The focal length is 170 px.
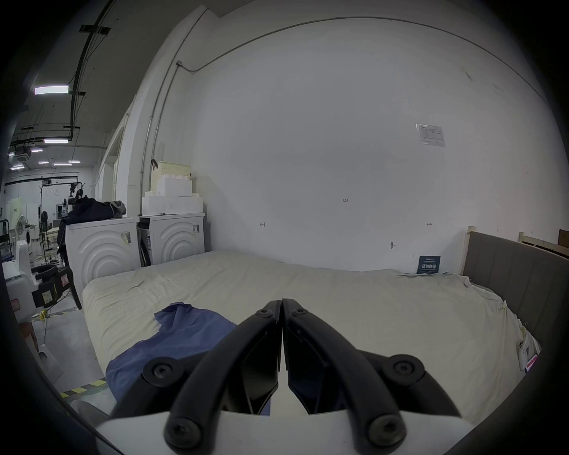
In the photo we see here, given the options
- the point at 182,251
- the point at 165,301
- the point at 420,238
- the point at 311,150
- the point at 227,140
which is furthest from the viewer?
the point at 227,140

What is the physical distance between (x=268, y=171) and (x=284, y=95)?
2.375 ft

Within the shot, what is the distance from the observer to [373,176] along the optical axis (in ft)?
3.265

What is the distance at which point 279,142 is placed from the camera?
1239mm

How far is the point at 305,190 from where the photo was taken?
3.927 feet

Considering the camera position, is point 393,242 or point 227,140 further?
point 227,140

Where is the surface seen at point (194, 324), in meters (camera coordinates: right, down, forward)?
(-0.306, 0.327, 0.455)

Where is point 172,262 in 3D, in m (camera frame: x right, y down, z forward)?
(-0.793, 0.245, 1.010)

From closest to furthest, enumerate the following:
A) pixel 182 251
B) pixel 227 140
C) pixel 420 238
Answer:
pixel 420 238 < pixel 182 251 < pixel 227 140

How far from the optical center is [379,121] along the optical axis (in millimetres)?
918

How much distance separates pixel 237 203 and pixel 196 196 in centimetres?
43.3

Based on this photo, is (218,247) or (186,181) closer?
(186,181)

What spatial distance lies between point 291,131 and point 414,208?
1.063 meters

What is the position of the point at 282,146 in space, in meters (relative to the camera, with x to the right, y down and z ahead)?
(-0.016, -0.641, 1.232)

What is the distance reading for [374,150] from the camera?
0.969 metres

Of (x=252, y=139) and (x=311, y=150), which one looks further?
(x=252, y=139)

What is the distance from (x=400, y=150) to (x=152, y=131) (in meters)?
2.601

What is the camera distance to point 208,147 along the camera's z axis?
1.565 meters

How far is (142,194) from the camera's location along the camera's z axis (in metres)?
1.507

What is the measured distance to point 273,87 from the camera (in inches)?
46.93

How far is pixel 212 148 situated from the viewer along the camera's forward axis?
154.0 centimetres

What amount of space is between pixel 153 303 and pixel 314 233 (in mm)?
1055

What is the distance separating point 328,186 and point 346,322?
0.880 m
